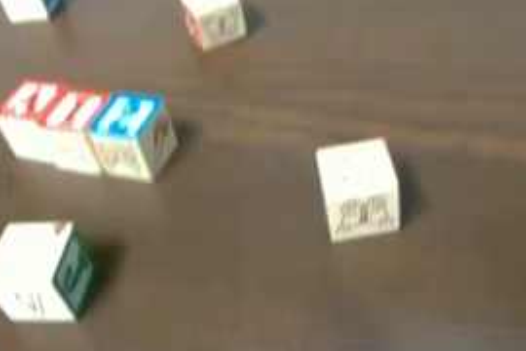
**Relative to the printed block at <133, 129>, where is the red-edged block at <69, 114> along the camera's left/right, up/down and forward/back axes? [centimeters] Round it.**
left by 4 centimetres; up by 1 centimetre; forward by 1 centimetre

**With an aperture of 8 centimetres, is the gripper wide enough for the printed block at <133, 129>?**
yes

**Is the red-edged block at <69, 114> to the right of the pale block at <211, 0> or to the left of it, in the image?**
left

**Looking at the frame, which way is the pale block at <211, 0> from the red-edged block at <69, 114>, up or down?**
up

